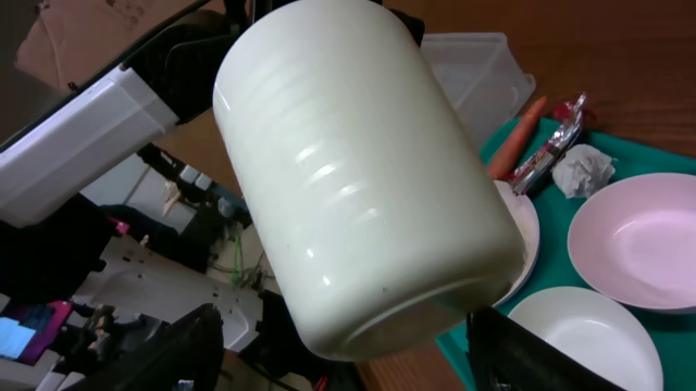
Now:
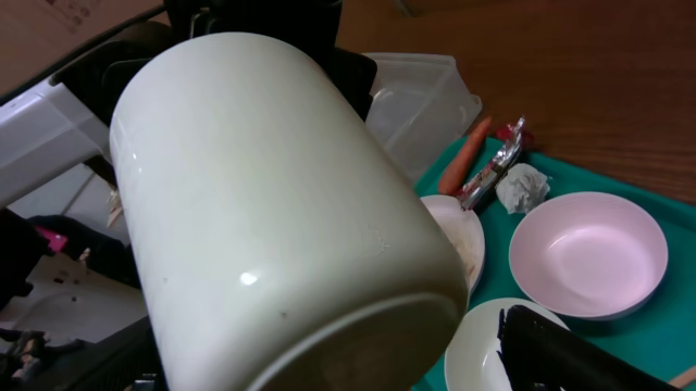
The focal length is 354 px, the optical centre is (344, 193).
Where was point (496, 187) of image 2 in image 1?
[552, 170]
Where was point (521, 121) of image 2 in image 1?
[582, 98]
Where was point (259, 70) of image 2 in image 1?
moved
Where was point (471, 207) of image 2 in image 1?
[524, 192]
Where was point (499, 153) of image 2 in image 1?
[556, 134]
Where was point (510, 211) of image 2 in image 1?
[569, 195]
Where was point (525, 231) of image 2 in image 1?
[587, 217]
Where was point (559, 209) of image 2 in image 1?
[626, 192]
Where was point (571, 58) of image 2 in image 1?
[642, 26]
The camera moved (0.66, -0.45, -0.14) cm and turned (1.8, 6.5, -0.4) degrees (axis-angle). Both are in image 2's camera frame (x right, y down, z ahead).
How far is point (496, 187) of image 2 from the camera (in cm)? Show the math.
Same point in image 1: (552, 170)
Lens distortion: small
Corrected for the turn = (552, 170) rotated by (-1.8, -6.5, 0.4) degrees = (501, 183)
Disparity in x = 501 - 496 = 5 px, too small to triangulate
Estimated depth: about 43.4 cm
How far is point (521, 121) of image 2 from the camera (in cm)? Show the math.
Same point in image 1: (582, 98)
Lens distortion: small
Corrected for the turn = (582, 98) rotated by (-1.8, -6.5, 0.4) degrees = (527, 117)
Disparity in x = 527 - 521 = 6 px, too small to triangulate
Estimated depth: about 41.5 cm
